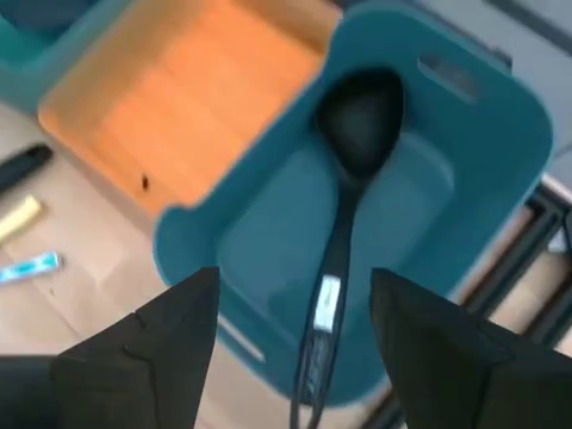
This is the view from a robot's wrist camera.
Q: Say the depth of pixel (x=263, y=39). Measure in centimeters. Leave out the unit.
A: 43.0
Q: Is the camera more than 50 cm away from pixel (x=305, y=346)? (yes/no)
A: no
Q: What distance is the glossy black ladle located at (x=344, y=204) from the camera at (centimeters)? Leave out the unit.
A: 35.5
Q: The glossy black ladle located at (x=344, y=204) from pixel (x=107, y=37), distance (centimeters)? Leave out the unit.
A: 28.6
